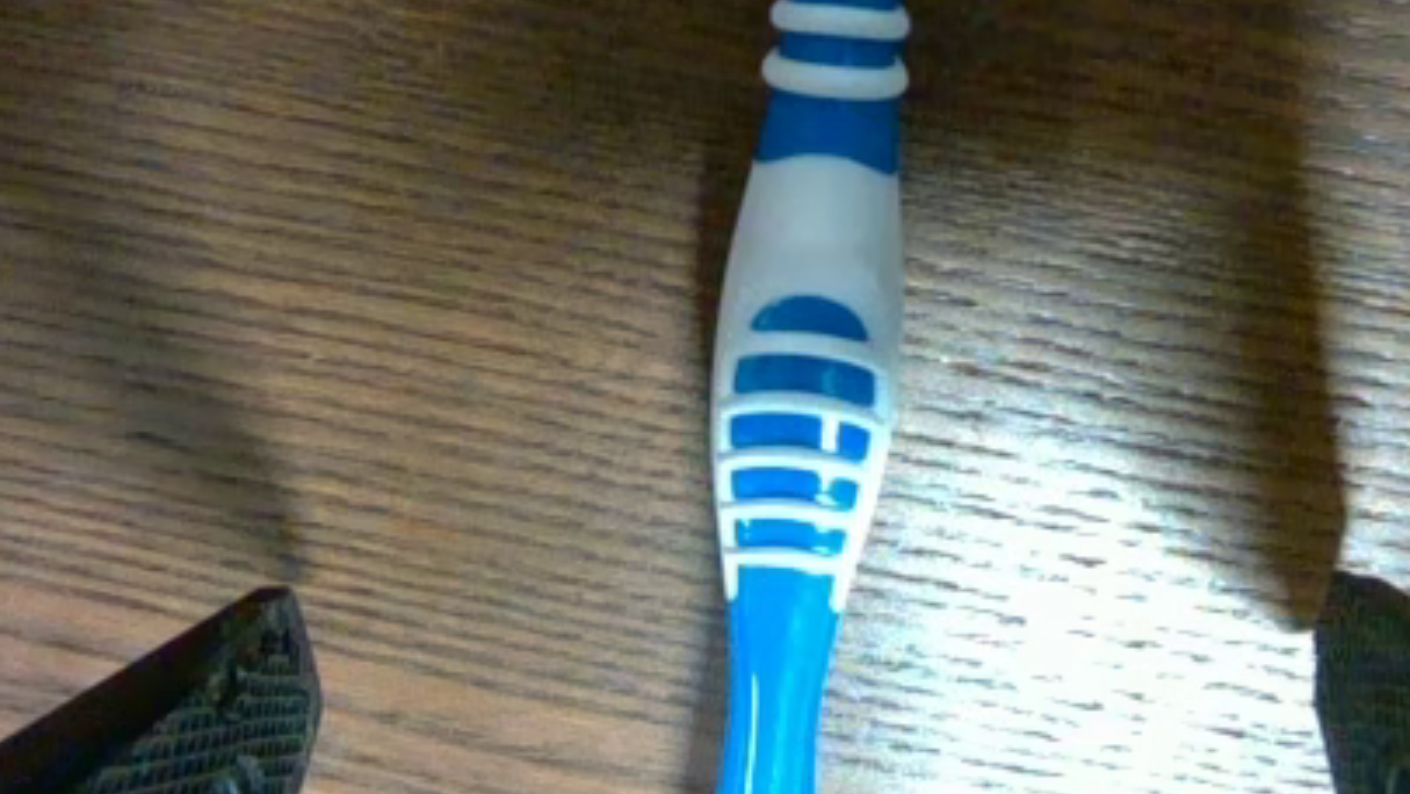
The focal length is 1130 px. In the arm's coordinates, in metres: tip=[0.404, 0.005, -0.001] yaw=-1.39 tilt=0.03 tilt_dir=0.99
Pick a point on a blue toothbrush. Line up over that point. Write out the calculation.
Blue toothbrush: pixel (812, 276)
Spot straight below the gripper: (781, 651)
Gap right in the image ≈ 0.002 m
Gap up in the image ≈ 0.037 m
Image right, in the arm's axes = (cos(yaw), sin(yaw)) = (cos(-1.39), sin(-1.39)) = (0.180, -0.984)
Image up, in the arm's axes = (-sin(yaw), cos(yaw)) = (0.984, 0.180)
Move = gap right × image right + gap up × image up = 0.002 × (0.180, -0.984) + 0.037 × (0.984, 0.180) = (0.037, 0.005) m
Target = tip + move = (0.404, 0.005) + (0.037, 0.005) = (0.441, 0.010) m
Distance to move = √(0.037² + 0.005²) = 0.037 m
Lined up before the move (within 0.02 m)? 0.037 ≥ 0.02, so no
